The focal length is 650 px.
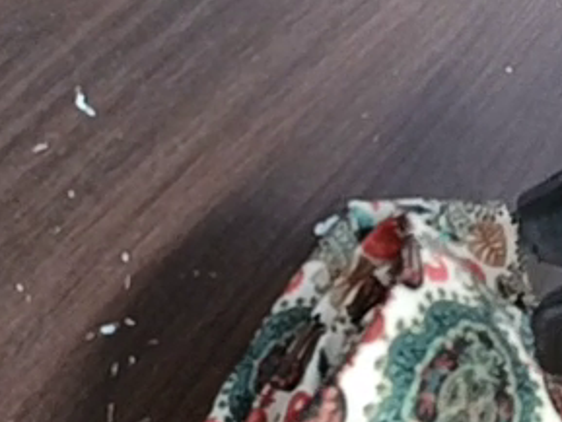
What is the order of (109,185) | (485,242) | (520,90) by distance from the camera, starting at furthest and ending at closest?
(520,90) → (109,185) → (485,242)

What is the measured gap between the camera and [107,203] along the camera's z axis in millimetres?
149

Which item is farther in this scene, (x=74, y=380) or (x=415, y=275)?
(x=74, y=380)

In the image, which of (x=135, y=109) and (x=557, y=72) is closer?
(x=135, y=109)

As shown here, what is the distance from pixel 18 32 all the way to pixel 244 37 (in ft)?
0.20

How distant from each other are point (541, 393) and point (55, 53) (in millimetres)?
136

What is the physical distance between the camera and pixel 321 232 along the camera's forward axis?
16.6 cm

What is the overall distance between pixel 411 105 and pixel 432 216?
0.275 feet

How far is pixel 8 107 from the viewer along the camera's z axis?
14.8cm

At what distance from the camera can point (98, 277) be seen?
141 mm

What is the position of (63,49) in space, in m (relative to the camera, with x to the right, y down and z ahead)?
(-0.056, -0.041, 0.159)

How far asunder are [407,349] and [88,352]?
76 millimetres

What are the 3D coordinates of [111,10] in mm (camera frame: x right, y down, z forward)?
(-46, -54, 169)

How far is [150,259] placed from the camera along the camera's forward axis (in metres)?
0.15

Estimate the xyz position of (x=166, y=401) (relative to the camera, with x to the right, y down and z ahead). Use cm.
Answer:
(-2.5, 4.1, 13.6)

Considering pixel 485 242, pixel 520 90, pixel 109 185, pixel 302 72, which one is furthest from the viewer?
pixel 520 90

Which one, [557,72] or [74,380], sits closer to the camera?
[74,380]

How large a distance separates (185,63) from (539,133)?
123mm

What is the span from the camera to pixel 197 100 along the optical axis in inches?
6.61

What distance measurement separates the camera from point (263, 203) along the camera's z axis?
163 millimetres

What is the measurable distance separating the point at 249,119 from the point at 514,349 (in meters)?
0.10

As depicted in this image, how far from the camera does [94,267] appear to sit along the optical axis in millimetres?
142

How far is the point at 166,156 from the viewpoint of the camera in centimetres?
15.9
